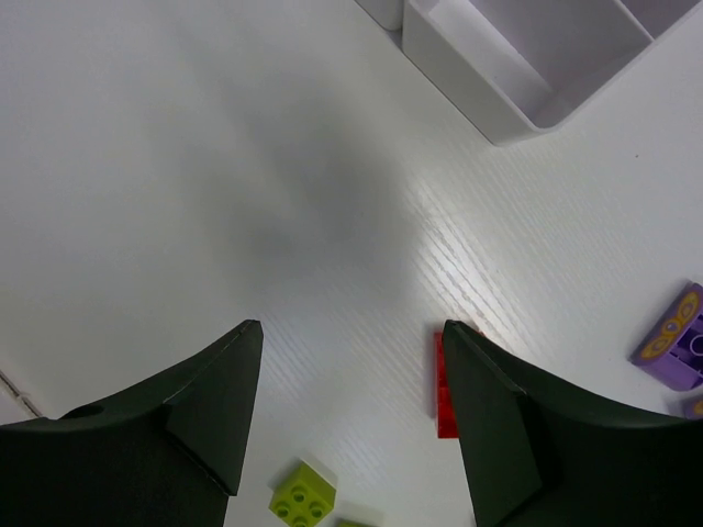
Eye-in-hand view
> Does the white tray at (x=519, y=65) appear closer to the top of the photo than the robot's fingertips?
Yes.
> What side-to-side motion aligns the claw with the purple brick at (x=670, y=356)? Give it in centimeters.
Something like 18.9 centimeters to the right.
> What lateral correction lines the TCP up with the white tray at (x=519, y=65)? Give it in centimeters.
Roughly 9.8 centimeters to the right for the white tray at (x=519, y=65).
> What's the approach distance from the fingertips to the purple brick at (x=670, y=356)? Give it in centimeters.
About 4.5 centimeters along the axis.
